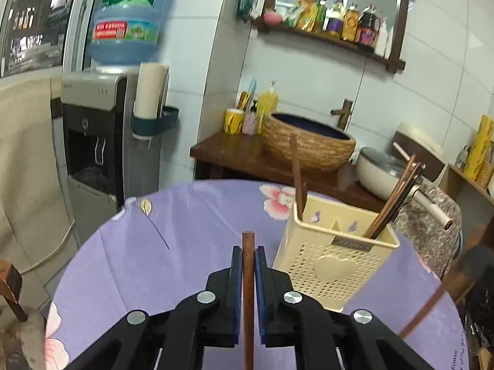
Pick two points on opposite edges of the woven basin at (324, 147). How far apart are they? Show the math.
Real size ≈ 33.9 cm
Edge pixels: (261, 128), (350, 157)
Size in the image = √((350 − 261)² + (157 − 128)²) = 94 px
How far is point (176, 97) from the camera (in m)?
0.780
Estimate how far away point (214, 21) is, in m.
0.617
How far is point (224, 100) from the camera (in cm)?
96.6
